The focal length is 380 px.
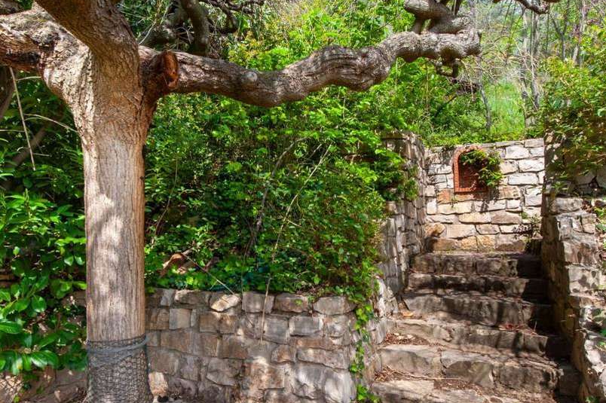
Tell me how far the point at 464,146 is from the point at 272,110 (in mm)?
3503

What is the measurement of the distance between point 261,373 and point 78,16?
8.02 feet

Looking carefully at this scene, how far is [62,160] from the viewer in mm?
3282

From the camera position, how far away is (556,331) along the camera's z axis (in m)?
3.16

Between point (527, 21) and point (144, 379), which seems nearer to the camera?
point (144, 379)

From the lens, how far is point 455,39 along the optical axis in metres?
3.22

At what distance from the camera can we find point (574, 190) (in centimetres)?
387

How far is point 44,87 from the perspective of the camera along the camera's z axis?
10.3 ft

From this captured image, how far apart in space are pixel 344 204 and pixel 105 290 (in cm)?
172

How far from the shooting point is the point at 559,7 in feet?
22.6

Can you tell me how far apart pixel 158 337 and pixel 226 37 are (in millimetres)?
3448

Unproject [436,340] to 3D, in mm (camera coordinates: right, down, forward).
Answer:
(1159, 1220, 3354)

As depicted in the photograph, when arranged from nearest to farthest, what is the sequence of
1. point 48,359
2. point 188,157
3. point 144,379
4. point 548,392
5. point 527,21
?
point 144,379 → point 48,359 → point 548,392 → point 188,157 → point 527,21

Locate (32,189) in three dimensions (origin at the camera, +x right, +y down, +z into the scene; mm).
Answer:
(-2142, -91, 2927)

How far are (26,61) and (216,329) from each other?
2.13 metres

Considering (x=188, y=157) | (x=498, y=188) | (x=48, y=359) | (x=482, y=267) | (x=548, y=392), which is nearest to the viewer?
(x=48, y=359)

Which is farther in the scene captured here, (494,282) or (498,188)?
(498,188)

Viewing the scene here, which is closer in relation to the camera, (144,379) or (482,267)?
(144,379)

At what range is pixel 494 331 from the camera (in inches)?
124

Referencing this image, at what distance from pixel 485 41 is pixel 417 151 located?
2880mm

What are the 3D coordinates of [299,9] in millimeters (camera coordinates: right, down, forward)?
(-58, -2266, 4710)

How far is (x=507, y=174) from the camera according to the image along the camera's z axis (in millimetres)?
5435

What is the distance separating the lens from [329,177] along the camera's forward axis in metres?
3.00
